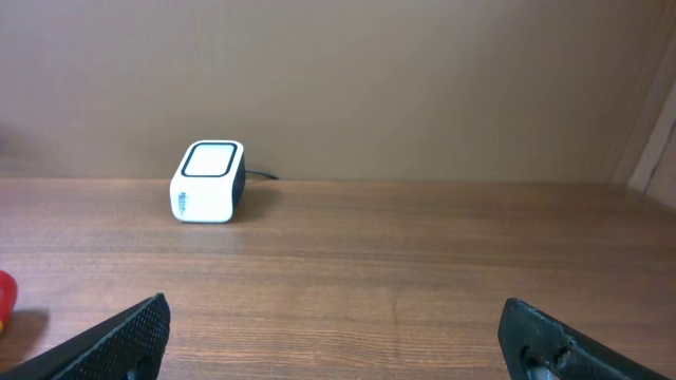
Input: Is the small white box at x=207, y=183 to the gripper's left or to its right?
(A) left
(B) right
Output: (A)
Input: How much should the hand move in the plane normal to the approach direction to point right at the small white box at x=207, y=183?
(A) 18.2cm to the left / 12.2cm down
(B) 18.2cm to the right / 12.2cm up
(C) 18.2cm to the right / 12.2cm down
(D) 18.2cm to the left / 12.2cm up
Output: (A)
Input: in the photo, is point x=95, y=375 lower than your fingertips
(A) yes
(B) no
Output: (A)
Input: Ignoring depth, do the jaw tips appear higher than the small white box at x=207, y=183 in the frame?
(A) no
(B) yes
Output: (A)
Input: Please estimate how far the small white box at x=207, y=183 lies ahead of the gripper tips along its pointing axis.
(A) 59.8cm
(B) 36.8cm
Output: (B)
